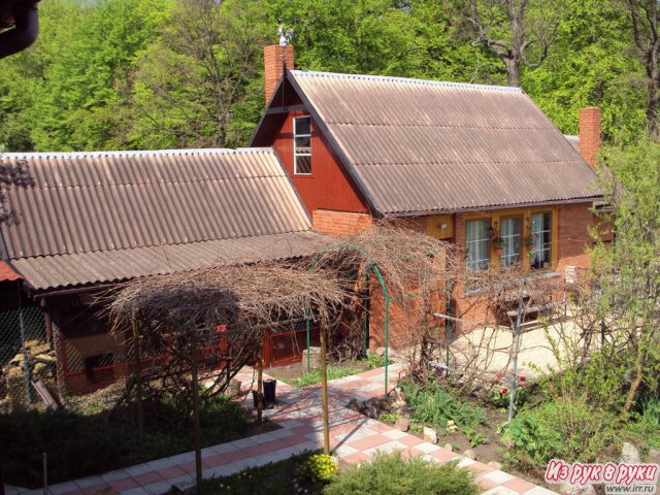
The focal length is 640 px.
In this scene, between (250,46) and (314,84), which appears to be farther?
(250,46)

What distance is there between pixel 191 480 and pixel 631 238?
23.1 feet

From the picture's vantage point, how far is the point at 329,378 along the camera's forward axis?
12.7m

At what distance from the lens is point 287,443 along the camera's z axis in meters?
9.59

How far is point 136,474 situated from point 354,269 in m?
6.20

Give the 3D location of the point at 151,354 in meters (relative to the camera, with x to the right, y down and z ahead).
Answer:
(-2.86, 1.71, 10.17)

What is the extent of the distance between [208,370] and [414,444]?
373 centimetres

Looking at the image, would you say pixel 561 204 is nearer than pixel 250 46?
Yes

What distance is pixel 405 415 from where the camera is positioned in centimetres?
1054

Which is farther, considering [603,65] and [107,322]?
[603,65]

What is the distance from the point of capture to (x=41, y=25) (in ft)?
162

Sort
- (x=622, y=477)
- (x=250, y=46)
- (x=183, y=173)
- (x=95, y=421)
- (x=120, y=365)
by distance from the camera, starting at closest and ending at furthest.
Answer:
(x=622, y=477) → (x=95, y=421) → (x=120, y=365) → (x=183, y=173) → (x=250, y=46)

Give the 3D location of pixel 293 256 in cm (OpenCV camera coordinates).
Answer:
(-76, 18, 1323)

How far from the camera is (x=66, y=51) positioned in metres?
36.1

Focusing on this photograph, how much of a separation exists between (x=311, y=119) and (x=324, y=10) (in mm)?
13387

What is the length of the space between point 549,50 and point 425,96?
18453 millimetres

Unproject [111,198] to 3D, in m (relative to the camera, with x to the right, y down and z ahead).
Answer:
(-4.81, -1.08, 14.02)

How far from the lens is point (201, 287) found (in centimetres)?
880

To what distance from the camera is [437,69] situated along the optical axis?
1368 inches

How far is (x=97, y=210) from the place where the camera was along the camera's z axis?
13609mm

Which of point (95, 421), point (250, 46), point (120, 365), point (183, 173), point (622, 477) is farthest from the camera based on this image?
point (250, 46)

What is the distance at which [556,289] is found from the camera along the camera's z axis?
34.5ft

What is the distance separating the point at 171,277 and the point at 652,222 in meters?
7.12
